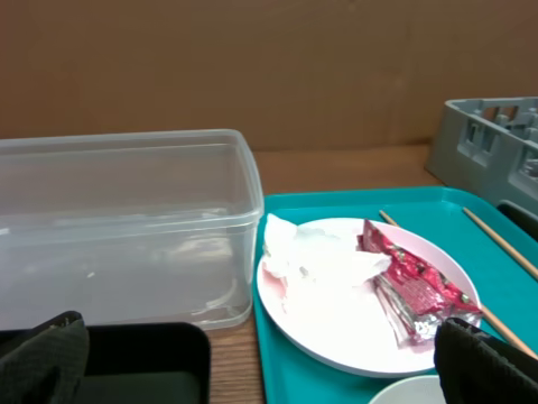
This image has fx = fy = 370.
[request] Please report the distance between the fingertips and the red wrapper at pixel (423, 299). No need to be exact. Say it as you would aloud.
[reply] Twenty-two centimetres.
[request] how much further does the gripper need to advance to be level with the teal tray at pixel (303, 380)
No need to be exact. Say it as you would aloud.
[reply] Eleven centimetres.
[request] need to line the fingers up with the teal tray at pixel (303, 380), which way, left or right?
[reply] Right.
